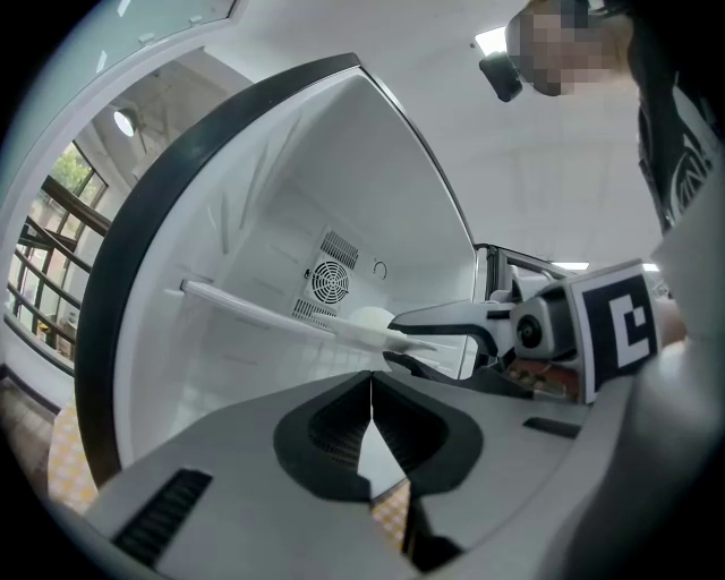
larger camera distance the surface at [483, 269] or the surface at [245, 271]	surface at [483, 269]
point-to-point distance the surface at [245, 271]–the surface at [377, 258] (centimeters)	28.8
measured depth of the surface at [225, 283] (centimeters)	20.3
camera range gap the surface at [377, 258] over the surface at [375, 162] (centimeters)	21.6
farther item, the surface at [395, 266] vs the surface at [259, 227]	surface at [395, 266]
